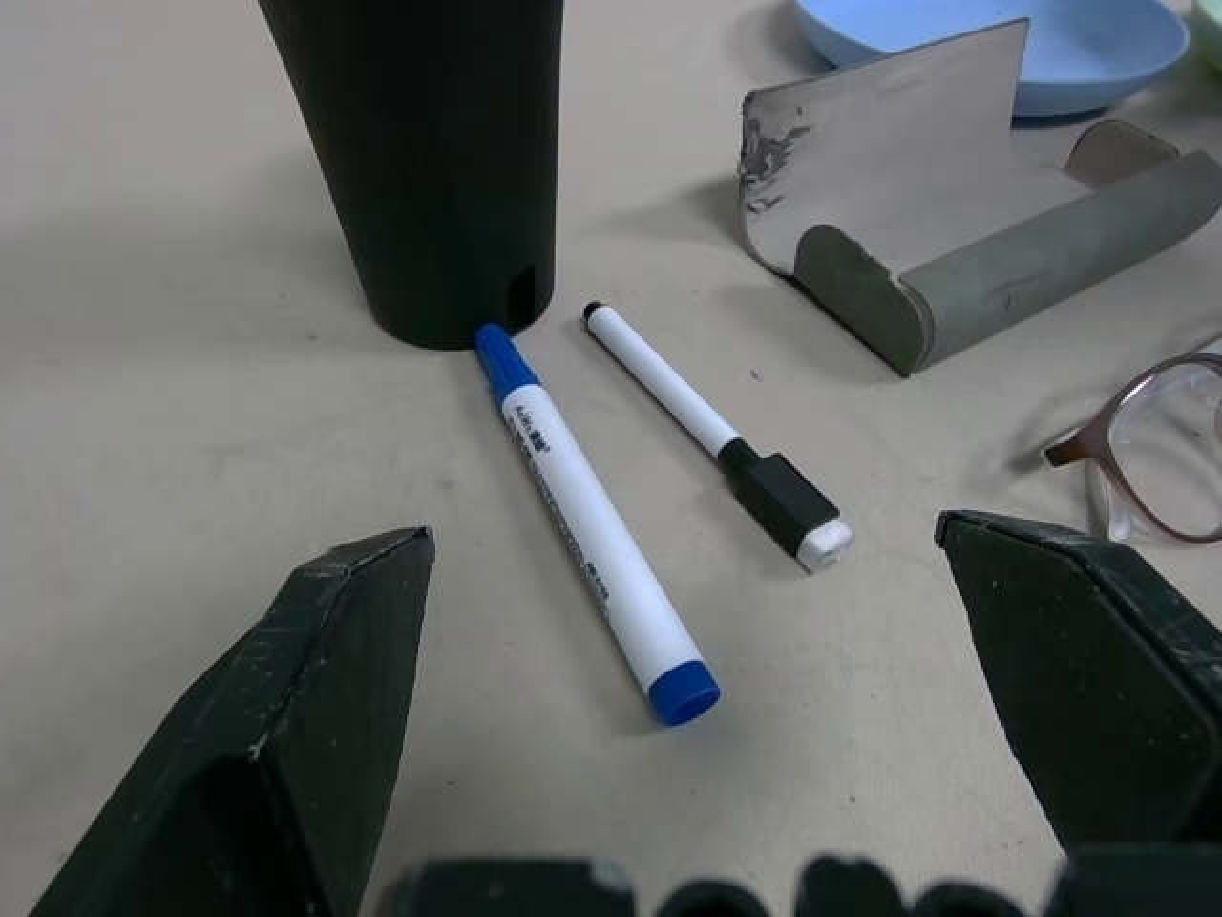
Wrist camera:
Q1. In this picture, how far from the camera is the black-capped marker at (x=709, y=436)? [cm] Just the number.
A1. 18.4

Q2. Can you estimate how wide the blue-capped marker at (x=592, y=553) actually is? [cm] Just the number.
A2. 1.2

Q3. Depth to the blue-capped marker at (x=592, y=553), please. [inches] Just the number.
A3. 6.2

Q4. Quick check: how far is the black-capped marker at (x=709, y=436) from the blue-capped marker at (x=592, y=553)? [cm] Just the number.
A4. 4.6

